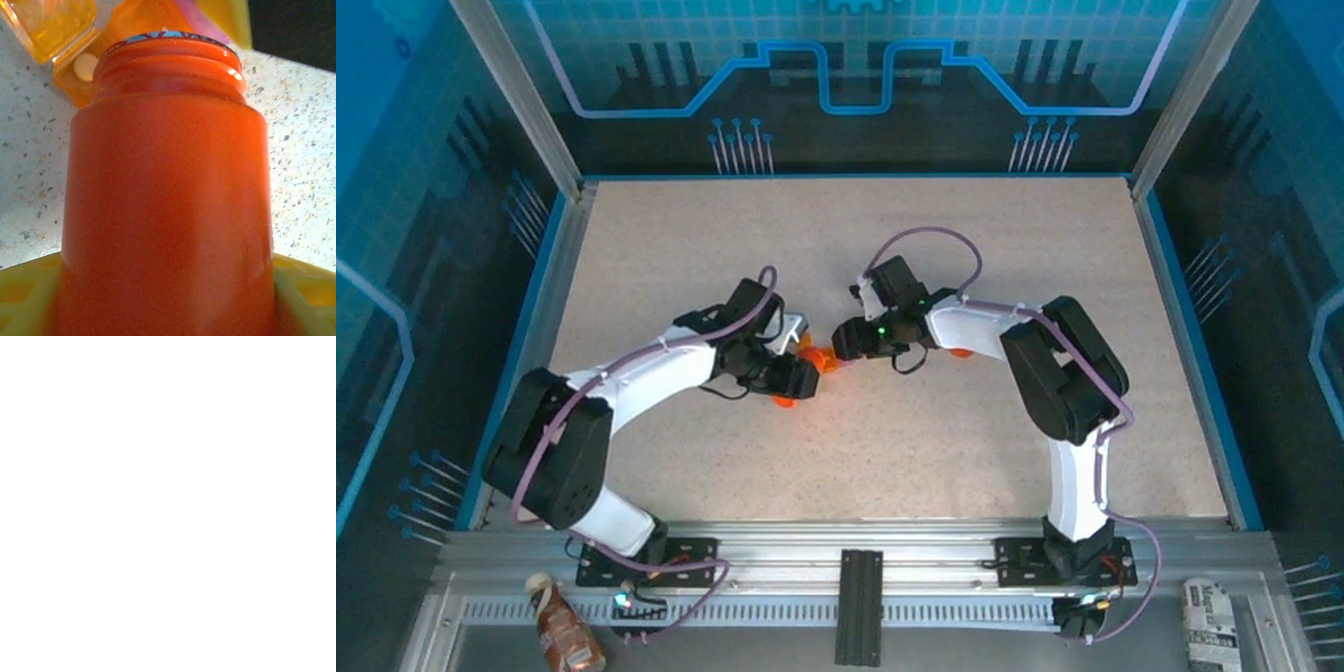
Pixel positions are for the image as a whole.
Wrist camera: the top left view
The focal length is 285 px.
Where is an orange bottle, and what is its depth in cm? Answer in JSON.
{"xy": [164, 197], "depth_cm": 5.2}
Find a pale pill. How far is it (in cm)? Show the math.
Position in the image: (83, 66)
Edges: (80, 79), (88, 53)
Apparent size = sqrt((88 - 80)**2 + (79 - 53)**2) = 27 px
Real size ~ 1.1 cm
Depth = focal length * real size / apparent size = 285 * 1.1 / 27 = 11.6 cm
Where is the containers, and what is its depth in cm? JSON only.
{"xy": [145, 15], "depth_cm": 11.0}
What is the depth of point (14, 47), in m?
0.114
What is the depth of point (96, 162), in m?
0.056
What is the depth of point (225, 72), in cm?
6.6
